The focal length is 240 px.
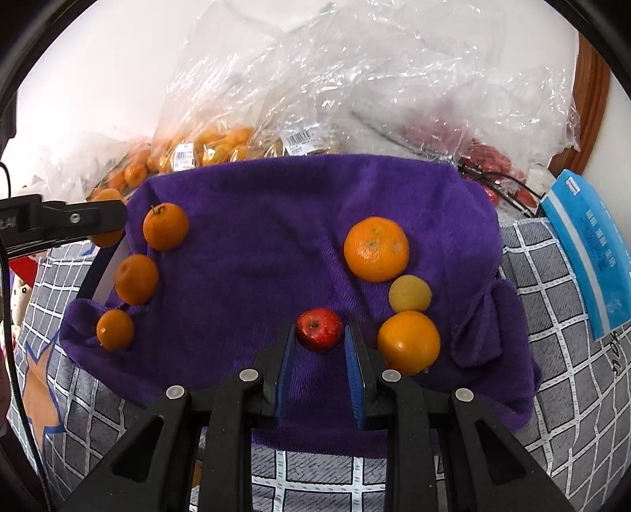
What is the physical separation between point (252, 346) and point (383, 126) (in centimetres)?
22.0

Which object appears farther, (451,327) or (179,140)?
(179,140)

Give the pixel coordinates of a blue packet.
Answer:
(592, 252)

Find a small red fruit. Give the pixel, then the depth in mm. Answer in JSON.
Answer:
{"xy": [318, 329], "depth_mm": 112}

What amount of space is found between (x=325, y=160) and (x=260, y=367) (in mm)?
172

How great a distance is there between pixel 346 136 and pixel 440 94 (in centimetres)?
10.3

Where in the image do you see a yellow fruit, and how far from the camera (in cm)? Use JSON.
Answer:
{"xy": [410, 293], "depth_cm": 13.0}

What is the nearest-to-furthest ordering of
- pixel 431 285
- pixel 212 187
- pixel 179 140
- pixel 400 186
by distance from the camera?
1. pixel 431 285
2. pixel 400 186
3. pixel 212 187
4. pixel 179 140

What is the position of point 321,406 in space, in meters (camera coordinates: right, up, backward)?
(0.001, -0.074, -0.115)

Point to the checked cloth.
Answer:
(552, 335)

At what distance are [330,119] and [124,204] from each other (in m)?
0.188

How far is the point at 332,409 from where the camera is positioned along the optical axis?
4.45 inches

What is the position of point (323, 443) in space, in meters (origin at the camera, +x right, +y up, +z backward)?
(0.002, -0.087, -0.098)

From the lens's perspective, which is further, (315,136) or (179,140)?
(179,140)

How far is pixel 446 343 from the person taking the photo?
0.412 ft

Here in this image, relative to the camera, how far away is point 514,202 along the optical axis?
0.619 feet

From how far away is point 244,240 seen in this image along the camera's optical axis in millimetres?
187

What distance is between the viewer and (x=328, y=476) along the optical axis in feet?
0.312

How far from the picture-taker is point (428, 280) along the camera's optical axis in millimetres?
152

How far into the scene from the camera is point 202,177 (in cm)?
21.0

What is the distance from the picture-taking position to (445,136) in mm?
182
